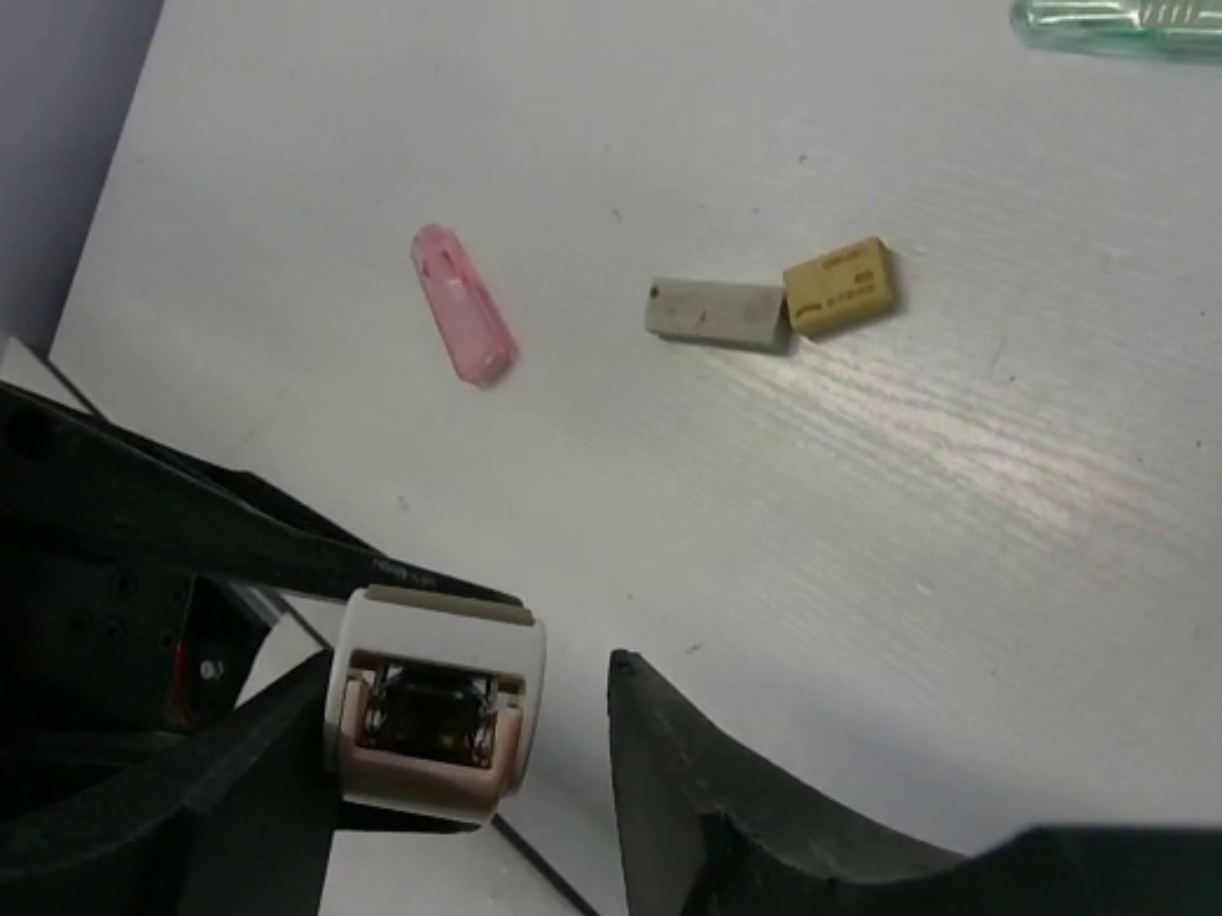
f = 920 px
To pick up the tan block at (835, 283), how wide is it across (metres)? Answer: 0.03 m
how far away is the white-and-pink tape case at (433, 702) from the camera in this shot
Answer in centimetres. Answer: 12 cm
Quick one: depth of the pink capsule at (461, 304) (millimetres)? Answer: 407 mm
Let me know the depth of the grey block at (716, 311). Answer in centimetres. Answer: 33 cm
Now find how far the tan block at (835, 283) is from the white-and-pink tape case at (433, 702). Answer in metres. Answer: 0.24 m
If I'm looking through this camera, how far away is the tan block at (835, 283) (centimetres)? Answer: 30 cm
